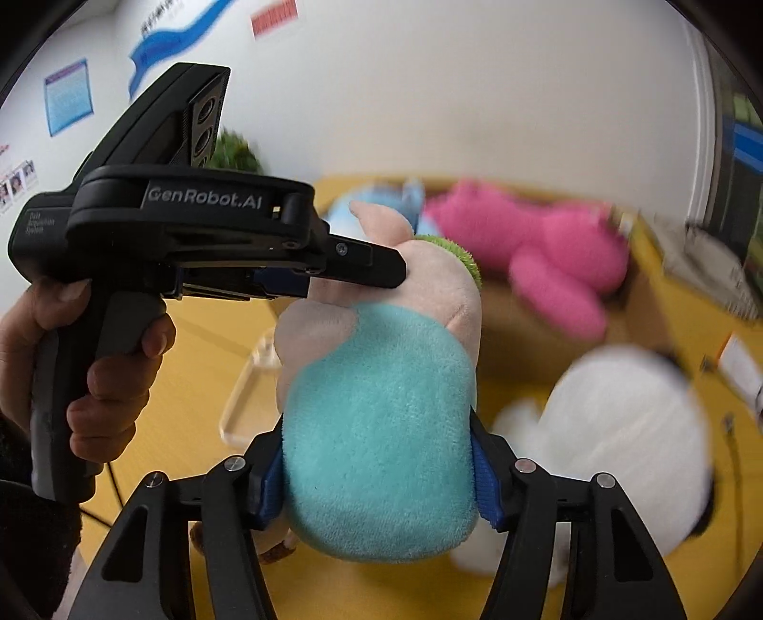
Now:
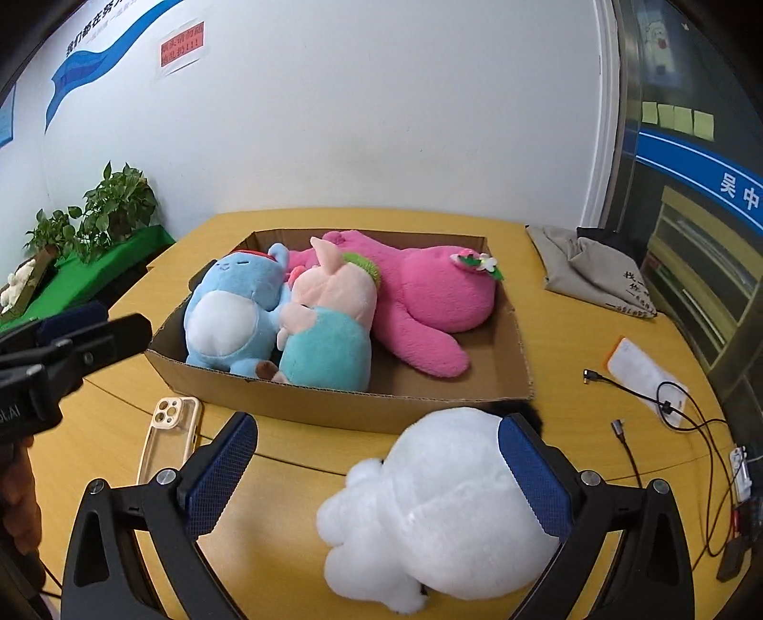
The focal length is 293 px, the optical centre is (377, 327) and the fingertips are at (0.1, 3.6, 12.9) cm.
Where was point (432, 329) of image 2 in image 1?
[574, 286]
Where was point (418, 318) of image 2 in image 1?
[563, 271]
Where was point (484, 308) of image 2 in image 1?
[621, 271]
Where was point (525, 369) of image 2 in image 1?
[669, 333]
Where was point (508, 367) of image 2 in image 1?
[643, 335]
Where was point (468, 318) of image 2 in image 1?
[607, 278]
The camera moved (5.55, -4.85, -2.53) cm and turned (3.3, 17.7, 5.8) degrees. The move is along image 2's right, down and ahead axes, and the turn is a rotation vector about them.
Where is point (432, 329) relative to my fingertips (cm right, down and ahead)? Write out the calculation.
Same point in image 1: (574, 286)
Lens distortion: too large to triangulate
Estimated depth ≈ 35.5 cm
Right of the camera = (x - centre x) · depth / focal length = (432 - 377) · 35.5 / 293 = 6.7 cm
Down from the camera = (y - centre y) · depth / focal length = (329 - 327) · 35.5 / 293 = 0.2 cm
From the fingertips = (right, down, depth) - fingertips = (6.7, 0.2, 35.5) - (0.1, 3.6, 12.9) = (6.6, -3.4, 22.6) cm
If I closed now, would that point be between the fingertips? no
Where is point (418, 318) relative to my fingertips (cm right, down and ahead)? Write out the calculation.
Same point in image 1: (563, 271)
Lens distortion: too large to triangulate
Estimated depth ≈ 36.7 cm
Right of the camera ≈ 5.3 cm
Down from the camera ≈ -1.2 cm
From the fingertips = (right, down, depth) - fingertips = (5.3, -1.2, 36.7) - (0.1, 3.6, 12.9) = (5.2, -4.8, 23.8) cm
If I closed now, would that point be between the fingertips? no
